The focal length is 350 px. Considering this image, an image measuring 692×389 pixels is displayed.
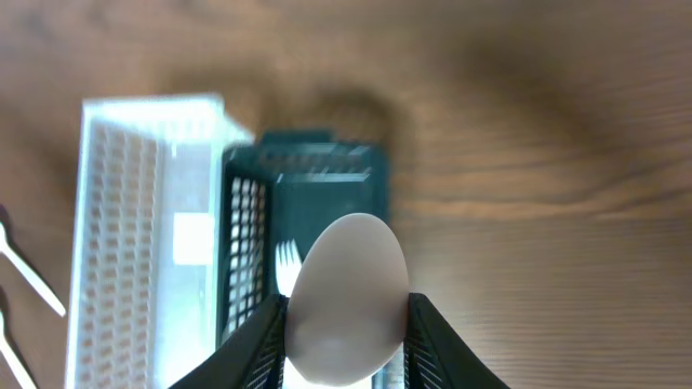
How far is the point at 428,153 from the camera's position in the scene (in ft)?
1.062

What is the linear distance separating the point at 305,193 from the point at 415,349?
263 millimetres

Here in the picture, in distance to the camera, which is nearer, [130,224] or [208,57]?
[130,224]

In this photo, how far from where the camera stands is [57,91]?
1.299 ft

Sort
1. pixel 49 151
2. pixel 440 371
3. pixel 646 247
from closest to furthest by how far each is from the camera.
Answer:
pixel 440 371, pixel 646 247, pixel 49 151

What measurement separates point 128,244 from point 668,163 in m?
0.475

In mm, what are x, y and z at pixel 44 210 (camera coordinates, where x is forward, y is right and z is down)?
(388, -333, 19)

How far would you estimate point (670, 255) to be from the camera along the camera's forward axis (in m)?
0.286

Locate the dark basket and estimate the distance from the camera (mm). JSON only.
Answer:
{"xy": [314, 162], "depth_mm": 288}

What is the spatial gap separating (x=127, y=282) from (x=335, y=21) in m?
0.317

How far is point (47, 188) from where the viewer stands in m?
0.390

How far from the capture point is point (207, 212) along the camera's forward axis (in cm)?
35.3

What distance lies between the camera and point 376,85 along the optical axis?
0.335 meters

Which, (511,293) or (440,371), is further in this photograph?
(511,293)

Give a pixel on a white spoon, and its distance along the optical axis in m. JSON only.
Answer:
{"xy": [346, 283], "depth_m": 0.095}

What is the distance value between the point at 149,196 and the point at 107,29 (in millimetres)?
205

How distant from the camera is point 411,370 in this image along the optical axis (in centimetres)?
8.7

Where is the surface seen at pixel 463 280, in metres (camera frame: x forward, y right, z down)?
(0.311, 0.107, 0.078)

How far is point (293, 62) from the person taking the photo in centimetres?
35.1
